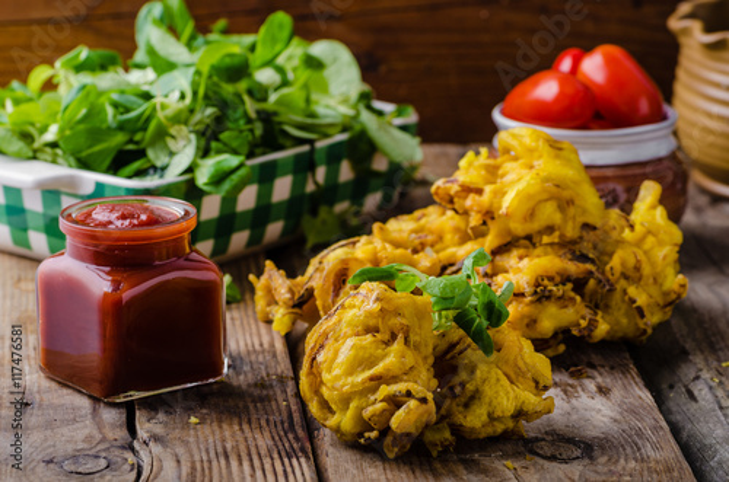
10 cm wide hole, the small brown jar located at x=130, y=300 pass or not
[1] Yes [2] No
[1]
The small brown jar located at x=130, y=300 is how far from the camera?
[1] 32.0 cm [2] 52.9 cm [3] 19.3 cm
[2]
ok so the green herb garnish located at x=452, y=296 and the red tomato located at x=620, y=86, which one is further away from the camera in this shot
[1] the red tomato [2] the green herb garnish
[1]
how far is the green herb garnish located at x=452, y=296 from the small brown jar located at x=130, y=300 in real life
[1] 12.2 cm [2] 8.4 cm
[1]
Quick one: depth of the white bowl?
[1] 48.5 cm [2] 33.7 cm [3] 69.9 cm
[3]
